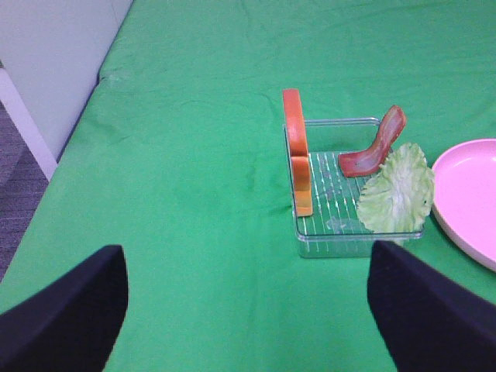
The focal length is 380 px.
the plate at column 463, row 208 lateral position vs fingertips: 26.8cm right.
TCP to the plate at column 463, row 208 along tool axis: 31.6cm.
